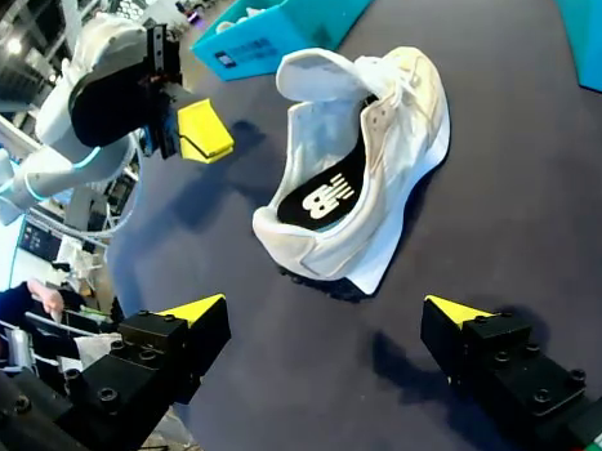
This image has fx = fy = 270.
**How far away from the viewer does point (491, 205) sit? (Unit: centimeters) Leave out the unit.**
20.3

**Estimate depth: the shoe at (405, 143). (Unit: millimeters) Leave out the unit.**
204

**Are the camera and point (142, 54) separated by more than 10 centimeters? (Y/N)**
Y

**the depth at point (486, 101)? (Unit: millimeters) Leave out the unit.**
231

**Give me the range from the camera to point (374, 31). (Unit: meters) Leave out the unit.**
0.383

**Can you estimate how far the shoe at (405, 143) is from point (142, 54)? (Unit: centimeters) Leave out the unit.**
24.7

